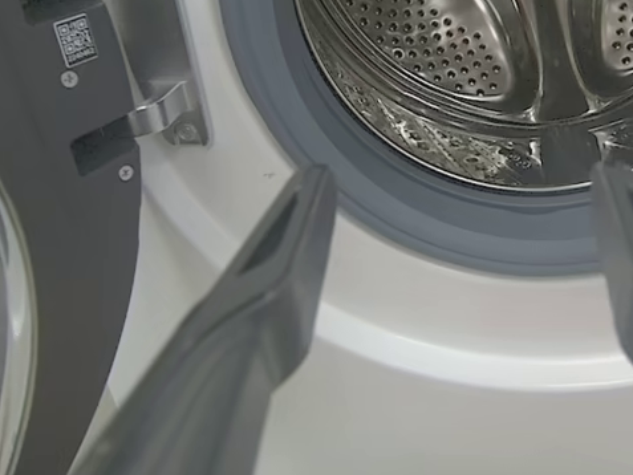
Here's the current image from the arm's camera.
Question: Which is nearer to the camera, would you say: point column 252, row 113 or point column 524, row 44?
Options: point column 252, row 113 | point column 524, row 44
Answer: point column 252, row 113

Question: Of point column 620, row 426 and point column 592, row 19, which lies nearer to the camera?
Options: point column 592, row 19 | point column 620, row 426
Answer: point column 620, row 426

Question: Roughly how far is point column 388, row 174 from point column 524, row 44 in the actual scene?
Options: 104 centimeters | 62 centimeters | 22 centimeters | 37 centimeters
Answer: 37 centimeters

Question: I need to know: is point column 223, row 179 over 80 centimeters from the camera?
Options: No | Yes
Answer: No

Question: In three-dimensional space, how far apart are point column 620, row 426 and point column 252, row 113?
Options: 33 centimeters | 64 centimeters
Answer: 33 centimeters

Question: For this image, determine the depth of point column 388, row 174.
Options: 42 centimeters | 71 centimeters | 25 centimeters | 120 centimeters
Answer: 42 centimeters

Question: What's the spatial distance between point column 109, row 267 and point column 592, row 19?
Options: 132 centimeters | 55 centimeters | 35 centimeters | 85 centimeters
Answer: 55 centimeters

